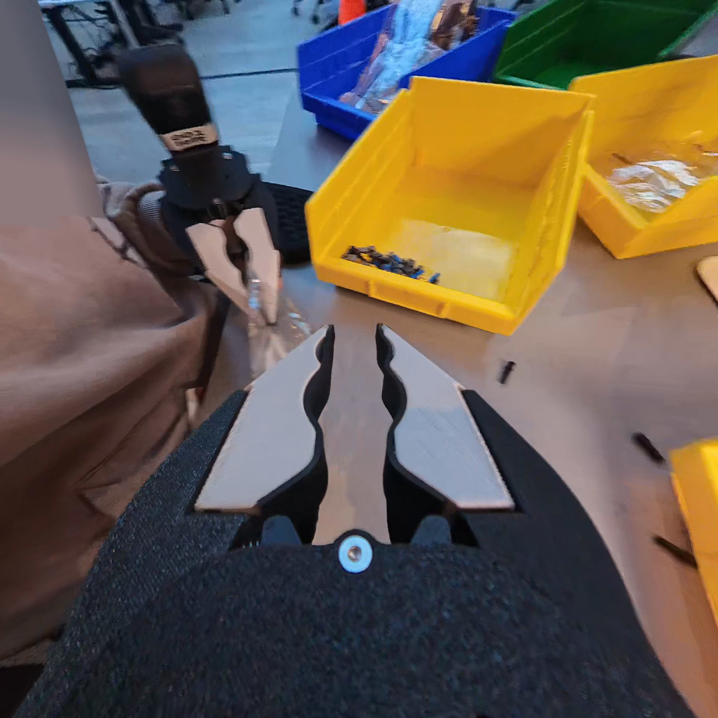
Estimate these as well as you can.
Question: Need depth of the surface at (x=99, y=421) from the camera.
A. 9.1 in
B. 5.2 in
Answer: A. 9.1 in

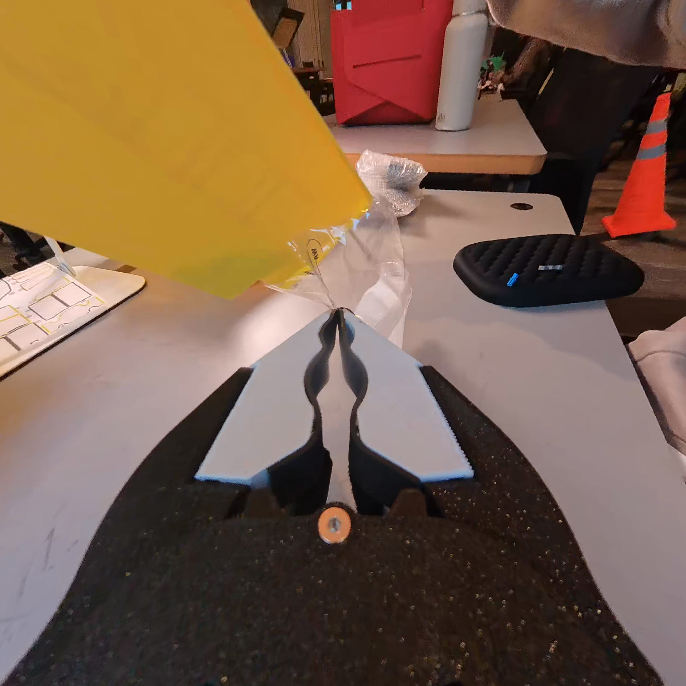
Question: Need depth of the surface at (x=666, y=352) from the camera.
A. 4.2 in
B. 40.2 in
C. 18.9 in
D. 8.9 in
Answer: D. 8.9 in

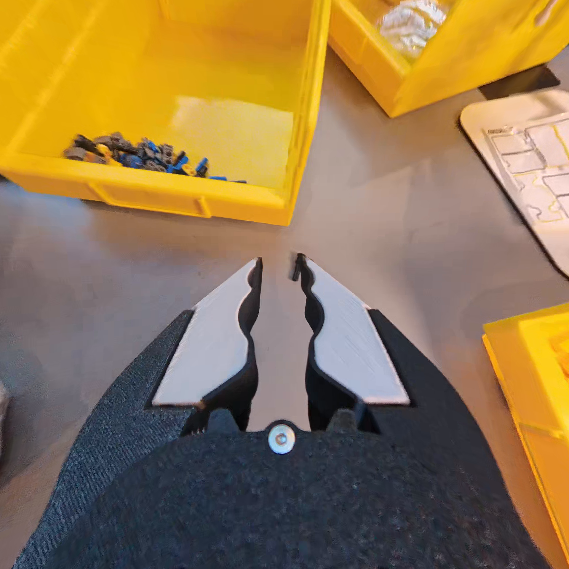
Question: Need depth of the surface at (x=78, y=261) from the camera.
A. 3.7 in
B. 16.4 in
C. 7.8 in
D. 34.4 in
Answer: C. 7.8 in

